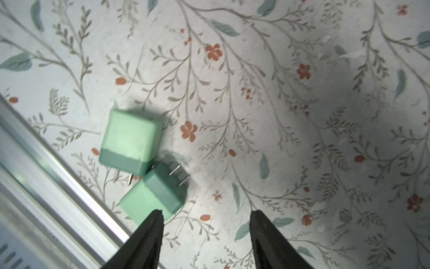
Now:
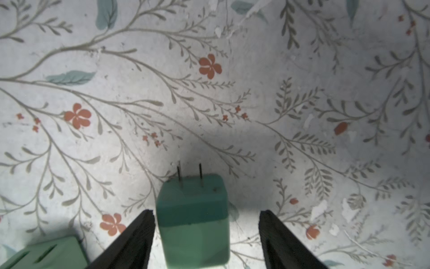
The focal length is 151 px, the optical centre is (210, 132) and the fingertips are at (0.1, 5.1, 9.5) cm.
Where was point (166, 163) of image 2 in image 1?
[245, 113]
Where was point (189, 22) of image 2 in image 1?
[307, 40]
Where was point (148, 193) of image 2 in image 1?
[223, 124]
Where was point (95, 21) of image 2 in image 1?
[257, 7]
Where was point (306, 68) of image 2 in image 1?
[357, 107]
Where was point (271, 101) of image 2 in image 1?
[327, 114]
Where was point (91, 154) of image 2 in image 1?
[206, 78]
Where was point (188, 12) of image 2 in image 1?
[309, 34]
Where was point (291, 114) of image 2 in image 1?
[334, 130]
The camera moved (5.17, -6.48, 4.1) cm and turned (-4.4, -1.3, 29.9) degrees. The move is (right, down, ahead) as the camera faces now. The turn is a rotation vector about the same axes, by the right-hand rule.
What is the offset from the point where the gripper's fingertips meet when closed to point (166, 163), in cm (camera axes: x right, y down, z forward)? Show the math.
Same point in image 1: (245, 113)
Lens distortion: small
Corrected for the turn = (245, 113) rotated by (4.4, 1.3, -29.9) degrees = (232, 85)
Disparity in y = 85 - 163 = -78 px
Pixels from centre = 85 - 132 = -47 px
Depth = (focal length · move down - pixels from centre · move ahead) / disparity = (151 · (-6.48) - (-47) · 4.1) / (-78) = (-978.48 - (-192.7)) / (-78) = -785.78 / (-78) = 10.1 cm
Right of the camera ≈ -2.9 cm
Down from the camera ≈ 1.9 cm
Offset = (right, down, depth) - fingertips = (-2.9, 1.9, 10.1) - (0.1, 5.1, 9.5) = (-3.0, -3.2, 0.6) cm
Between the fingers? no
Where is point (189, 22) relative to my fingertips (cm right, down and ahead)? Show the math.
Same point in image 1: (307, 40)
Lens distortion: small, but non-square pixels can throw off triangulation
Depth ≈ 9.1 cm
Right of the camera ≈ -1.2 cm
Down from the camera ≈ -6.2 cm
Offset = (right, down, depth) - fingertips = (-1.2, -6.2, 9.1) - (0.1, 5.1, 9.5) = (-1.3, -11.3, -0.4) cm
Between the fingers? no
